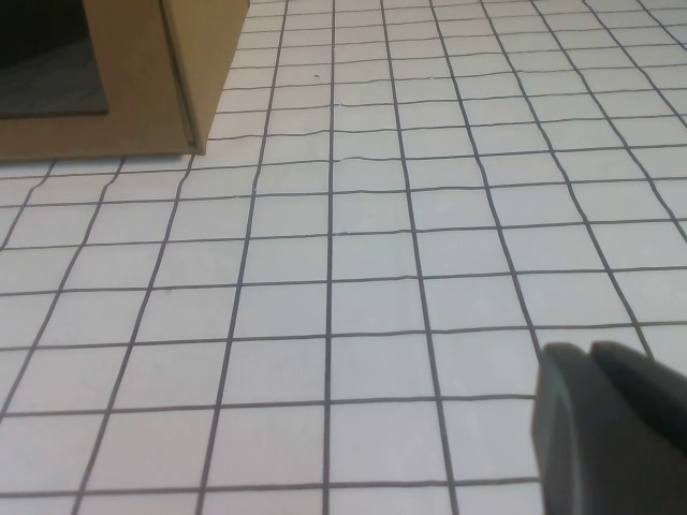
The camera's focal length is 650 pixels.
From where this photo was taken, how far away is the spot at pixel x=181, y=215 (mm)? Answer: Roughly 393 mm from the viewpoint.
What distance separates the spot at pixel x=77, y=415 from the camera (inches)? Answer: Roughly 11.1 in from the viewpoint.
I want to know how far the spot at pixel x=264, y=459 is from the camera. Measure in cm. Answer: It's roughly 25.9 cm from the lens.
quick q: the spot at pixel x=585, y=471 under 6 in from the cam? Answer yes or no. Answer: Yes.
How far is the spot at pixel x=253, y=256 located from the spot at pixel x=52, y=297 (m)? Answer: Estimated: 0.107 m.
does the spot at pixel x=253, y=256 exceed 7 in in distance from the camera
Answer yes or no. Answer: Yes.
